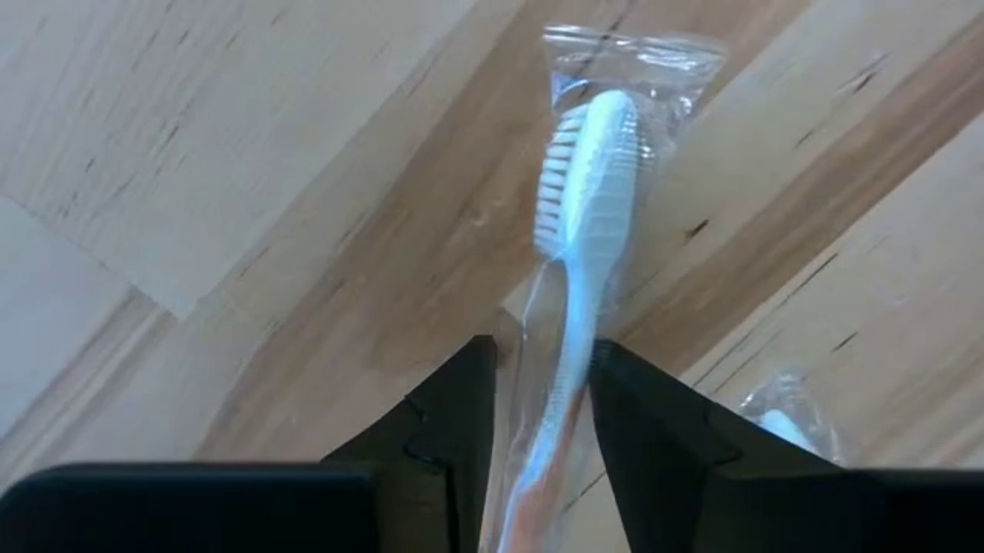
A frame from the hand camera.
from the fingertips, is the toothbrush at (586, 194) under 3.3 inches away Yes
